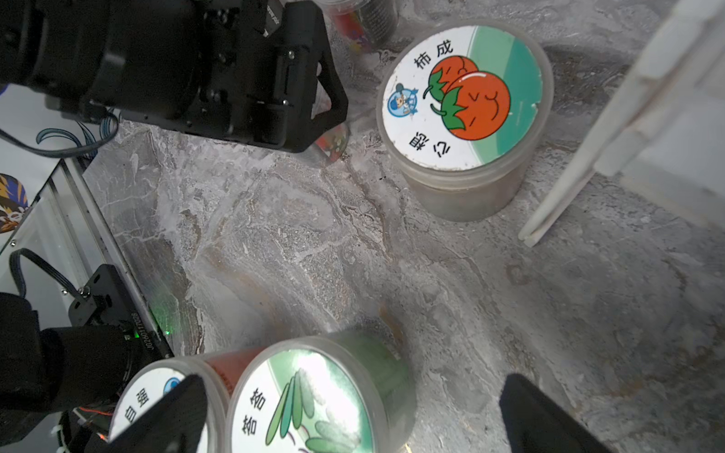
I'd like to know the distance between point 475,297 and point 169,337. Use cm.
Taking depth into account, point 475,297 and point 169,337 are 27.6 centimeters apart.
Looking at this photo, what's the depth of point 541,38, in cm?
Measured from the camera, point 541,38 is 23.3 centimeters away.
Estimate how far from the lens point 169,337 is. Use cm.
The camera sees point 169,337 at a depth of 29.0 centimeters.
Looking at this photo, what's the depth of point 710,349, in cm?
Point 710,349 has a depth from the camera of 16.9 centimeters.
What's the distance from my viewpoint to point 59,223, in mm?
The estimated depth of point 59,223 from the camera is 385 millimeters.
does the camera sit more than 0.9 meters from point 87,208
no
